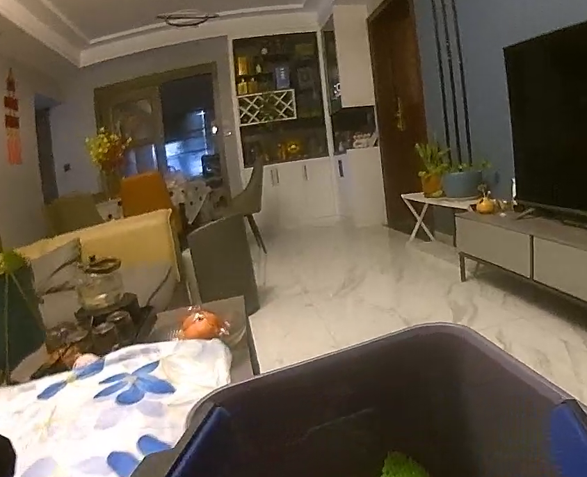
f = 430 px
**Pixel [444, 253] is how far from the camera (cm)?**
About 290.9 cm.

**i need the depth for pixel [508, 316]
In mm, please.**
About 1687 mm.

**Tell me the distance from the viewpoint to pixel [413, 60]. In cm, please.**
About 344.1 cm.

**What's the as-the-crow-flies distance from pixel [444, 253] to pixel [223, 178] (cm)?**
About 295.7 cm.

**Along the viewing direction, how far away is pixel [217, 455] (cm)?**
About 10.2 cm.

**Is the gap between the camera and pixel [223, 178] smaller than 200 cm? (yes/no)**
No.

